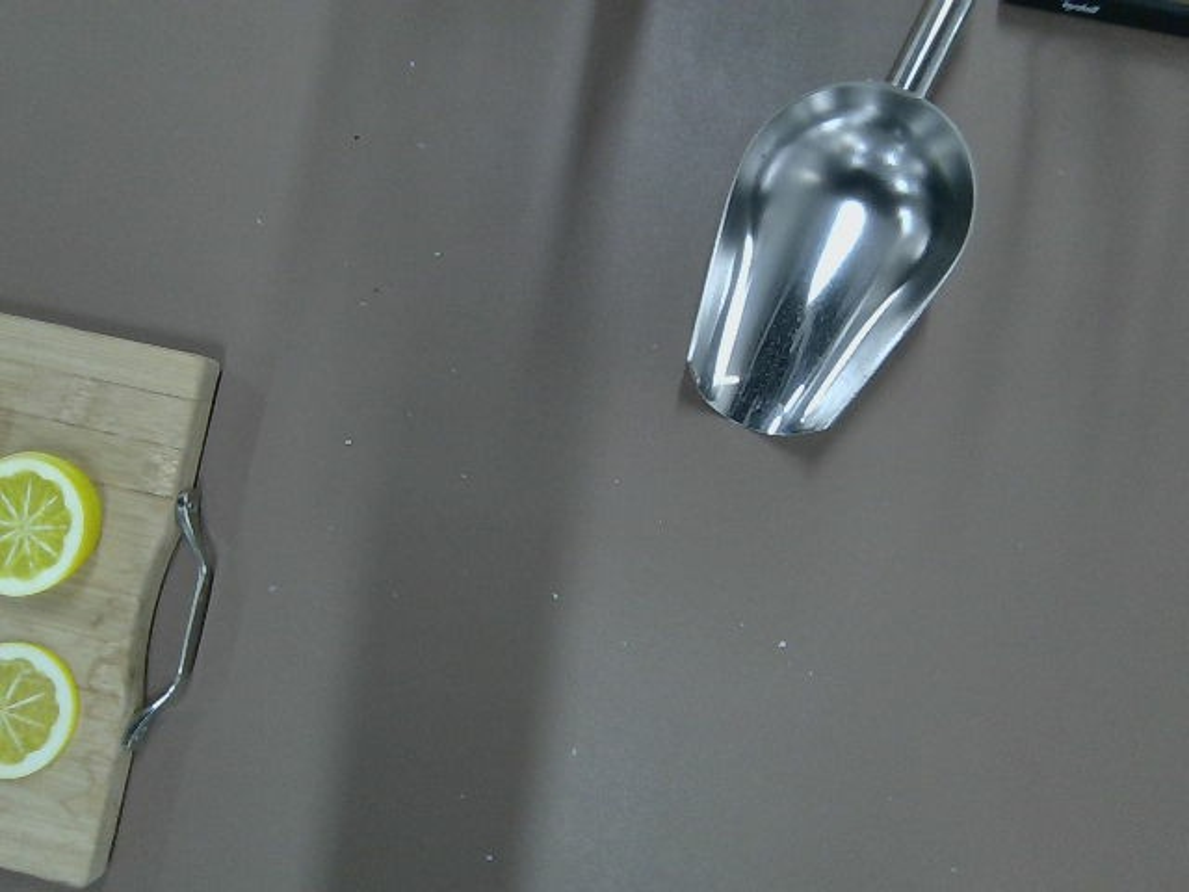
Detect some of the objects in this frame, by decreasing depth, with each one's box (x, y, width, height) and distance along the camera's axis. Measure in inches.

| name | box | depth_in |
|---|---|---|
| wooden cutting board | [0, 314, 219, 572] | 15.0 |
| yellow lemon slice | [0, 641, 80, 138] | 14.6 |
| yellow lemon slice | [0, 452, 102, 145] | 14.4 |
| metal scoop | [687, 0, 288, 435] | 14.2 |

